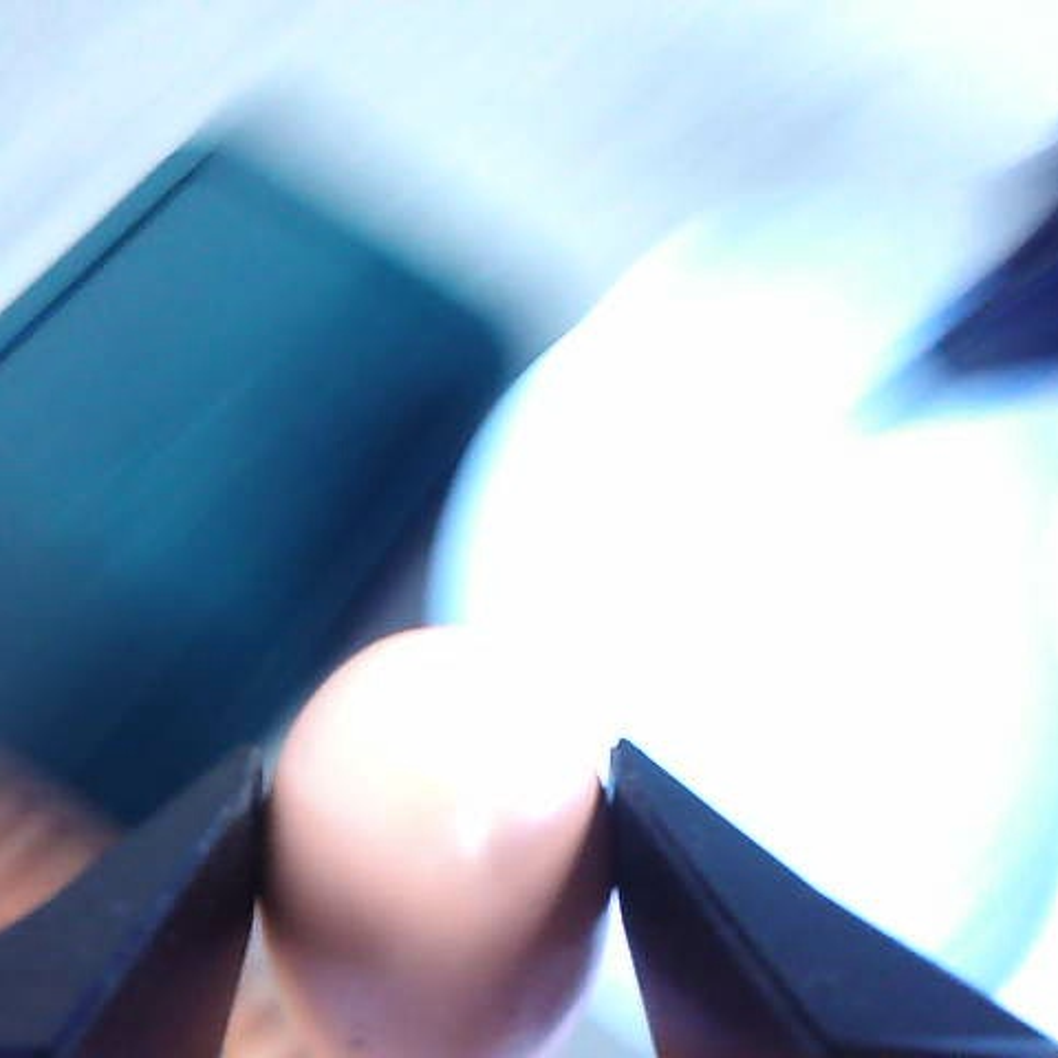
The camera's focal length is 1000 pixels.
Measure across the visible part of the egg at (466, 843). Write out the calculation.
Physical span ≈ 3.5 cm
Edge pixels: (270, 843), (609, 843)
Span in the image = 609 - 270 = 339 px
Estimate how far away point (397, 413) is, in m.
0.37
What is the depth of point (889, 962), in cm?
7.7
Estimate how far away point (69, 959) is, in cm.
7.7
